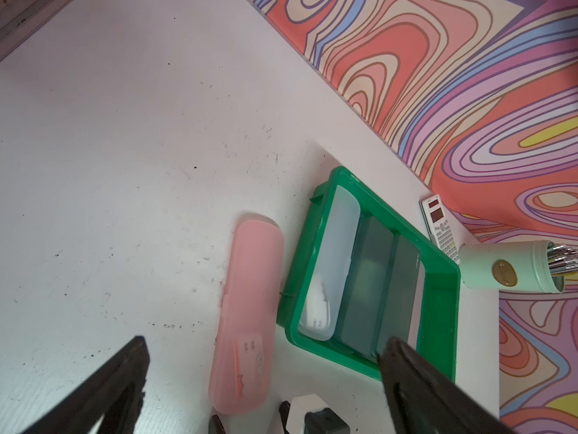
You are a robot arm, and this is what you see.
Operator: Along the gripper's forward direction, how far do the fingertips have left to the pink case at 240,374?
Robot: Around 12.4 cm
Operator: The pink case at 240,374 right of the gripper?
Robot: No
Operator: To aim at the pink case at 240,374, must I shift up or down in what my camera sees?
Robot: Down
